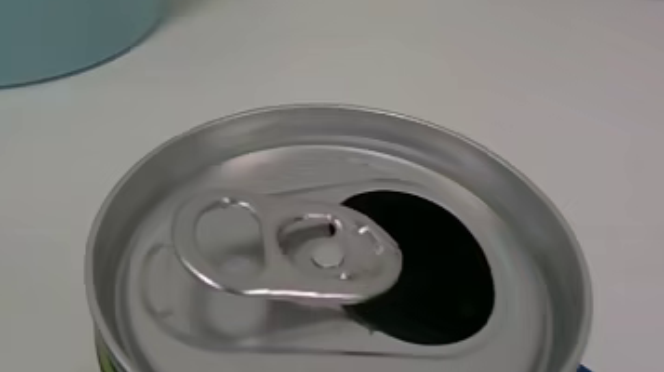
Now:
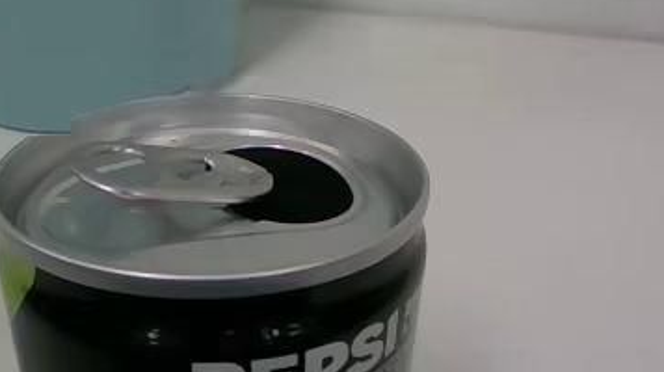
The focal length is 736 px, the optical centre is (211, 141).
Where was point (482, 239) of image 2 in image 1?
hidden
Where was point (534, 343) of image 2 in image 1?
hidden
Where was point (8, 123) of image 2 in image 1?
out of view
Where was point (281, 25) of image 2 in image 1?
out of view
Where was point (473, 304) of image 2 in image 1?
hidden
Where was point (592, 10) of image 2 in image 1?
out of view
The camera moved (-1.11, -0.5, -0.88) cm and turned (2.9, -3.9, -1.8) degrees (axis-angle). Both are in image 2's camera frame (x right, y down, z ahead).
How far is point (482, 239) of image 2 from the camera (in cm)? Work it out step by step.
Same point in image 1: hidden, so can't triangulate
Estimated depth ≈ 25.3 cm
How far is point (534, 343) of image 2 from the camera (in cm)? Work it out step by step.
Same point in image 1: hidden, so can't triangulate
Estimated depth ≈ 21.3 cm
